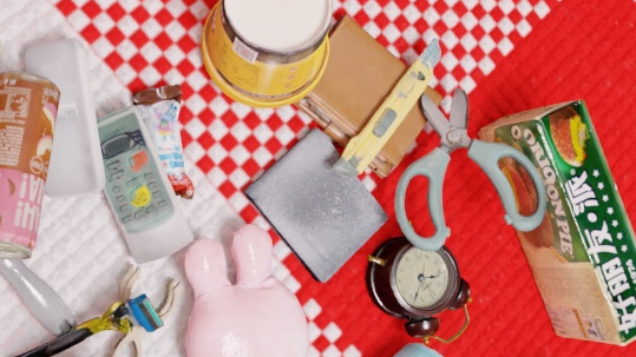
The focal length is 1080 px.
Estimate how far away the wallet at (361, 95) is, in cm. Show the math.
Edges: (329, 38), (425, 120)
Actual size across the view ~ 12.3 cm
Size in pixels = sqrt((425 - 329)**2 + (120 - 38)**2) = 126 px
Distance from the camera = focal length * actual size / size in pixels = 1080 * 12.3 / 126 = 105.4 cm
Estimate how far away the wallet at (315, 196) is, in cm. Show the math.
Edges: (280, 157), (358, 250)
Actual size across the view ~ 11.6 cm
Size in pixels = sqrt((358 - 280)**2 + (250 - 157)**2) = 121 px
Distance from the camera = focal length * actual size / size in pixels = 1080 * 11.6 / 121 = 103.5 cm
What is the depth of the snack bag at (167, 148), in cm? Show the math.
Edges: (164, 84), (179, 196)
Actual size across the view ~ 10.2 cm
Size in pixels = sqrt((179 - 164)**2 + (196 - 84)**2) = 113 px
Distance from the camera = focal length * actual size / size in pixels = 1080 * 10.2 / 113 = 97.5 cm
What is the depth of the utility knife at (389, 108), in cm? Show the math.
Edges: (439, 42), (341, 173)
Actual size across the view ~ 15.7 cm
Size in pixels = sqrt((439 - 341)**2 + (173 - 42)**2) = 164 px
Distance from the camera = focal length * actual size / size in pixels = 1080 * 15.7 / 164 = 103.4 cm
